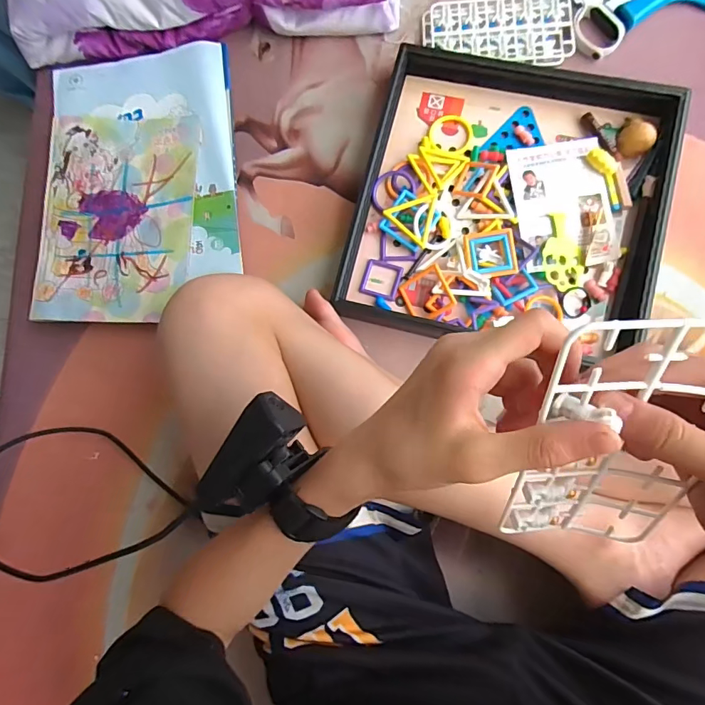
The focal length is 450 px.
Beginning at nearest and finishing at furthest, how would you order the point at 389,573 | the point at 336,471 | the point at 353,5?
the point at 336,471, the point at 389,573, the point at 353,5

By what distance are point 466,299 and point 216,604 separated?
34.7 centimetres

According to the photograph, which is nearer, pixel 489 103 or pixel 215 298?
pixel 215 298

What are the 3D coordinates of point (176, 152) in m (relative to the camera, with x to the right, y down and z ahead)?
(-0.199, -0.226, 0.508)

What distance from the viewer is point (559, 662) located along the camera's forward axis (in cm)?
34.9

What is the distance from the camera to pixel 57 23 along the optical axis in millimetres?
506

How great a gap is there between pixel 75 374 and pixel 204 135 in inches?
11.94

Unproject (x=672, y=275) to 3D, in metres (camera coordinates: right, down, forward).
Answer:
(0.329, -0.079, 0.463)

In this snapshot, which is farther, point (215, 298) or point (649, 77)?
point (649, 77)

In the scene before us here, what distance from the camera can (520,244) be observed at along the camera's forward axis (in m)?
0.464

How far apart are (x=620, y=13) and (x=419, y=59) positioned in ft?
0.717

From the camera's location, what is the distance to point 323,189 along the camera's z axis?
508 millimetres

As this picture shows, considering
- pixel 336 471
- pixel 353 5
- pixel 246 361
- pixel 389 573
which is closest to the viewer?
pixel 336 471

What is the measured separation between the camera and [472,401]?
0.203 meters

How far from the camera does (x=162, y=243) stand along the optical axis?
490 millimetres

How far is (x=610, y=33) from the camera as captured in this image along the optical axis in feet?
1.614

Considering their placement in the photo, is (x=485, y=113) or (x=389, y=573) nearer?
(x=389, y=573)

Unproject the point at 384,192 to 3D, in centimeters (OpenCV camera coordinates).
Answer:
(3.6, -17.6, 49.5)

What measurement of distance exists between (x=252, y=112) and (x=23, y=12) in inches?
10.48

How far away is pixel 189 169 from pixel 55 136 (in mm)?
161

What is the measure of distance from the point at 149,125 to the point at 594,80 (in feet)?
1.582

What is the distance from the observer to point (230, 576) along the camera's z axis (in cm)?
27.5

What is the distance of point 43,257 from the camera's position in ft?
1.627
